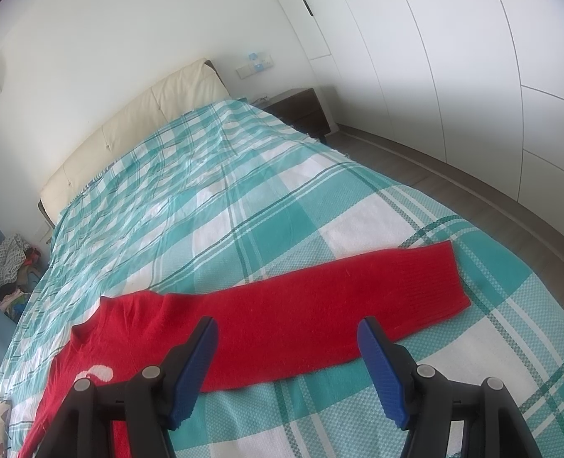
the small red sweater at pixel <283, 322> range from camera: 212 millimeters
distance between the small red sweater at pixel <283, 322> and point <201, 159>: 820 millimeters
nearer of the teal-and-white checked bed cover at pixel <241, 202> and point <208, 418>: point <208, 418>
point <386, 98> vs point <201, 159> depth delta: 191 millimeters
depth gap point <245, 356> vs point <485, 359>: 89 millimeters
